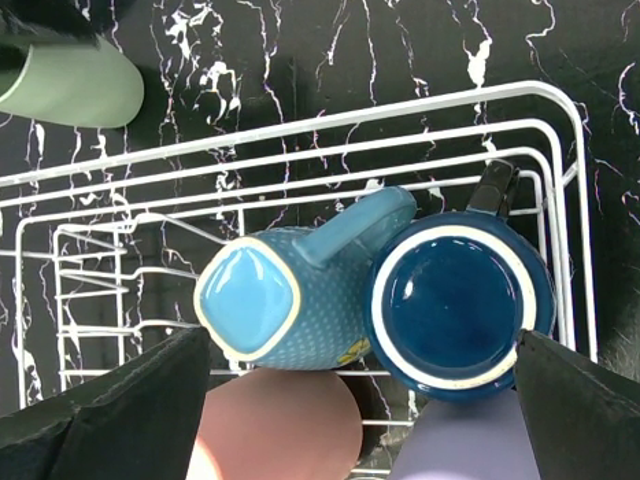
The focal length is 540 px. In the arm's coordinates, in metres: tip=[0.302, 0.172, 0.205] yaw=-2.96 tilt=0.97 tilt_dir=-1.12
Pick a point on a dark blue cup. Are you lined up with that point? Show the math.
Dark blue cup: pixel (458, 281)
Spot straight below the gripper: (436, 329)
Error right in the picture ~ 0.010 m
Error up in the picture ~ 0.020 m
Picture right, in the arm's axes = (cos(yaw), sin(yaw)) = (cos(-2.96), sin(-2.96)) = (-0.984, -0.181)
Picture up, in the arm's axes = (-sin(yaw), cos(yaw)) = (0.181, -0.984)
Move = error right * picture right + error up * picture up = 0.010 * (-0.984, -0.181) + 0.020 * (0.181, -0.984) = (-0.006, -0.021) m
New position = tip + move = (0.302, 0.172) + (-0.006, -0.021) = (0.296, 0.151) m
Length of the move = sqrt((-0.006)**2 + (-0.021)**2) = 0.022 m
Lined up (within 0.02 m)? 0.022 >= 0.02, so no
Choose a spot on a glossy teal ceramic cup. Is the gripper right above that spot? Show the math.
Glossy teal ceramic cup: pixel (278, 295)
Spot straight below the gripper: (436, 329)
Error right in the picture ~ -0.063 m
Error up in the picture ~ 0.015 m
Picture right, in the arm's axes = (cos(yaw), sin(yaw)) = (cos(-2.96), sin(-2.96)) = (-0.984, -0.181)
Picture up, in the arm's axes = (-sin(yaw), cos(yaw)) = (0.181, -0.984)
Move = error right * picture right + error up * picture up = -0.063 * (-0.984, -0.181) + 0.015 * (0.181, -0.984) = (0.065, -0.003) m
New position = tip + move = (0.302, 0.172) + (0.065, -0.003) = (0.367, 0.169) m
Length of the move = sqrt(0.065**2 + (-0.003)**2) = 0.065 m
Lined up (within 0.02 m)? 0.065 >= 0.02, so no
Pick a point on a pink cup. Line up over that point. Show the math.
Pink cup: pixel (278, 440)
Spot straight below the gripper: (436, 329)
Error right in the picture ~ -0.076 m
Error up in the picture ~ -0.053 m
Picture right, in the arm's axes = (cos(yaw), sin(yaw)) = (cos(-2.96), sin(-2.96)) = (-0.984, -0.181)
Picture up, in the arm's axes = (-sin(yaw), cos(yaw)) = (0.181, -0.984)
Move = error right * picture right + error up * picture up = -0.076 * (-0.984, -0.181) + (-0.053) * (0.181, -0.984) = (0.065, 0.066) m
New position = tip + move = (0.302, 0.172) + (0.065, 0.066) = (0.367, 0.238) m
Length of the move = sqrt(0.065**2 + 0.066**2) = 0.093 m
Already lined up (within 0.02 m)? 0.093 >= 0.02, so no
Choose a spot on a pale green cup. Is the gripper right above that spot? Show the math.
Pale green cup: pixel (67, 84)
Spot straight below the gripper: (436, 329)
Error right in the picture ~ -0.245 m
Error up in the picture ~ 0.155 m
Picture right, in the arm's axes = (cos(yaw), sin(yaw)) = (cos(-2.96), sin(-2.96)) = (-0.984, -0.181)
Picture up, in the arm's axes = (-sin(yaw), cos(yaw)) = (0.181, -0.984)
Move = error right * picture right + error up * picture up = -0.245 * (-0.984, -0.181) + 0.155 * (0.181, -0.984) = (0.269, -0.108) m
New position = tip + move = (0.302, 0.172) + (0.269, -0.108) = (0.571, 0.064) m
Length of the move = sqrt(0.269**2 + (-0.108)**2) = 0.290 m
Lined up (within 0.02 m)? 0.290 >= 0.02, so no
